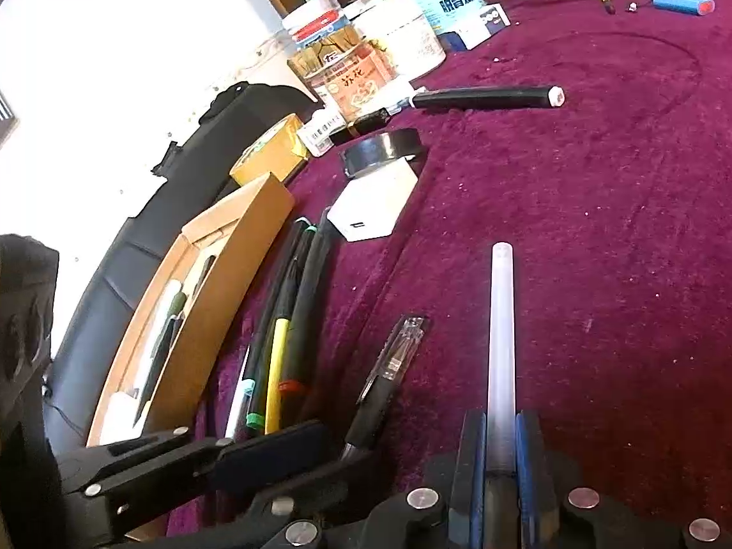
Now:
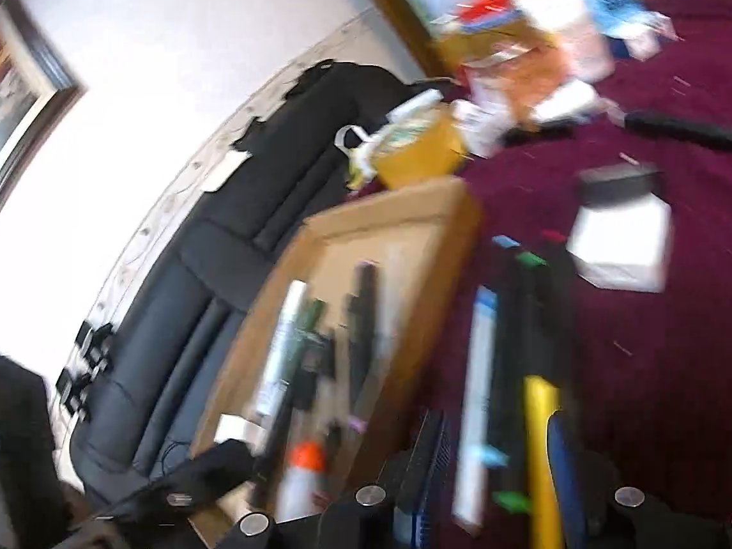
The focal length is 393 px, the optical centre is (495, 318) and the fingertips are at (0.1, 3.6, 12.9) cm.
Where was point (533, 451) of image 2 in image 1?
[270, 378]
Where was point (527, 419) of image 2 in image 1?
[271, 354]
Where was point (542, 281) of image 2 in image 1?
[307, 244]
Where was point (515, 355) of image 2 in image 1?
[275, 305]
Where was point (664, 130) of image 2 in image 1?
[448, 101]
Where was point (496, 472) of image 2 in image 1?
[252, 400]
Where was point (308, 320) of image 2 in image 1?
[175, 310]
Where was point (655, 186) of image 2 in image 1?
[412, 150]
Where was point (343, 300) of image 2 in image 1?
[192, 289]
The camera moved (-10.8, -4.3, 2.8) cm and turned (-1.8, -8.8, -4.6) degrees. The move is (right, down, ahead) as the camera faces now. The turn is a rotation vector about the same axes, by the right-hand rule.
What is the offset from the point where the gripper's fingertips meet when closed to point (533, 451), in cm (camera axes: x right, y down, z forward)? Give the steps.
Match in image 1: (270, 378)
Lens distortion: too large to triangulate
Estimated depth ≈ 16.9 cm
Right of the camera ≈ 1.7 cm
Down from the camera ≈ 6.0 cm
Offset = (right, down, depth) − fingertips = (1.7, 6.0, 16.9) − (0.1, 3.6, 12.9) = (1.6, 2.4, 4.0) cm
Between the fingers? no
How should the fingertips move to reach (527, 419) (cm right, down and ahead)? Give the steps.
Match in image 1: (271, 354)
Lens distortion: too large to triangulate
Estimated depth ≈ 17.9 cm
Right of the camera = (x − centre x) × depth / focal length = (527 − 495) × 17.9 / 393 = 1.5 cm
Down from the camera = (y − centre y) × depth / focal length = (419 − 318) × 17.9 / 393 = 4.6 cm
Offset = (right, down, depth) − fingertips = (1.5, 4.6, 17.9) − (0.1, 3.6, 12.9) = (1.4, 1.0, 5.0) cm
Between the fingers? no
